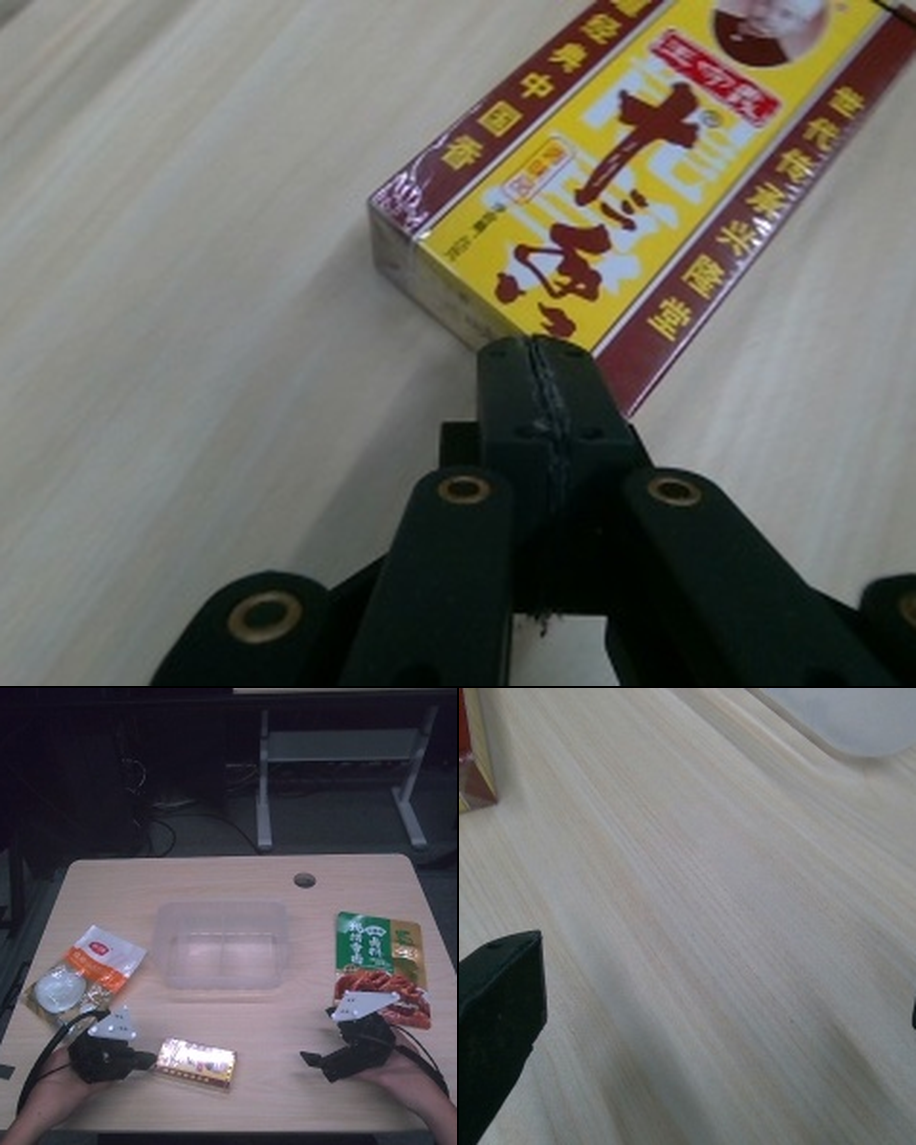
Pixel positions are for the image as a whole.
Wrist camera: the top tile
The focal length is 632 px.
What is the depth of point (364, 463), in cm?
11.9
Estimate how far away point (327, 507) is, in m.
0.12
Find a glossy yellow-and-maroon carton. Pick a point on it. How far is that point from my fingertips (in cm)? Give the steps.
Where the fingertips would meet: at (531, 384), depth ≈ 11.2 cm
Glossy yellow-and-maroon carton: at (644, 187), depth ≈ 11.7 cm
Ahead = object depth − fingertip depth = 11.7 − 11.2 = 0.5 cm
Right of the fingertips ≈ 2.2 cm
Down from the fingertips ≈ -3.7 cm
Distance = √(ahead² + right² + down²) = √(0.5² + 2.2² + (-3.7)²) = 4.3 cm
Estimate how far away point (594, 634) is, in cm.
10.0
